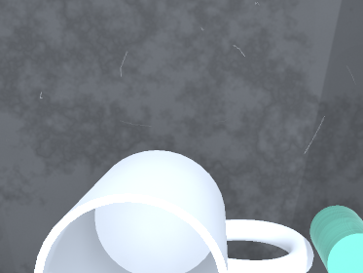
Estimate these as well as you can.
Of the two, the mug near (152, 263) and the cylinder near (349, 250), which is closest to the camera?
The cylinder
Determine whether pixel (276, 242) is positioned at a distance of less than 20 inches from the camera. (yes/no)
Yes
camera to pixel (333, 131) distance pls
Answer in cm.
24.2 centimetres
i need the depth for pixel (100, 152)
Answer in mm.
253 millimetres
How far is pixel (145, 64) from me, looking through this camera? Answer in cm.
24.4 centimetres
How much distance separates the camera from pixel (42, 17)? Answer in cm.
24.4 centimetres
